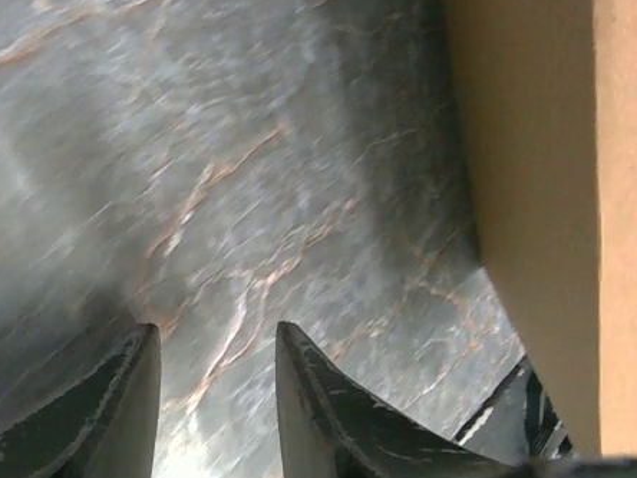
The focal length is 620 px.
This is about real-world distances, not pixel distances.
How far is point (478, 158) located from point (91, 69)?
0.566ft

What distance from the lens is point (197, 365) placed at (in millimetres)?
163

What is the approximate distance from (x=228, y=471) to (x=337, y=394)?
0.097m

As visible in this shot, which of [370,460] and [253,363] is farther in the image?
[253,363]

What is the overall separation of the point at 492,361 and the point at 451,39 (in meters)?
0.176

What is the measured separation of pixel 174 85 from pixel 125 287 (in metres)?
0.049

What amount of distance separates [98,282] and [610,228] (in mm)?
132

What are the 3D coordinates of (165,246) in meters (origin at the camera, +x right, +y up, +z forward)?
(-0.038, -0.002, 0.148)

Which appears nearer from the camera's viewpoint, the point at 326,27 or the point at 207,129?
the point at 207,129

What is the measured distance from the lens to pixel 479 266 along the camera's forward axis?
309 mm

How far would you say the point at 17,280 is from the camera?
4.64 inches

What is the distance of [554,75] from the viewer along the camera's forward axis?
0.572ft

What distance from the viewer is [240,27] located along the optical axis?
160 mm

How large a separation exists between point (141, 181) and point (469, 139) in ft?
0.527

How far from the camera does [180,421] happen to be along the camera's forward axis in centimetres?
16.1

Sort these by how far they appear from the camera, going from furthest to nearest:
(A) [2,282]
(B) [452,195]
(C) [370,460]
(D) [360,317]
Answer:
(B) [452,195] > (D) [360,317] > (A) [2,282] > (C) [370,460]

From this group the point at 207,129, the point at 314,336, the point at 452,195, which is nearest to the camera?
the point at 207,129

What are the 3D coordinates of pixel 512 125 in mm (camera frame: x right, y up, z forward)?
(61, 36, 212)

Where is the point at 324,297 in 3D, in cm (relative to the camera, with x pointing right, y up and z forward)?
(0.1, -2.0, 20.8)

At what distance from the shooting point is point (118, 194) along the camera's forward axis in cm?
13.5

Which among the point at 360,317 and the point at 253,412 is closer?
the point at 253,412

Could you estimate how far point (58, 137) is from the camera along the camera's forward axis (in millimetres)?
121

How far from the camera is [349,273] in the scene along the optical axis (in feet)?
0.715
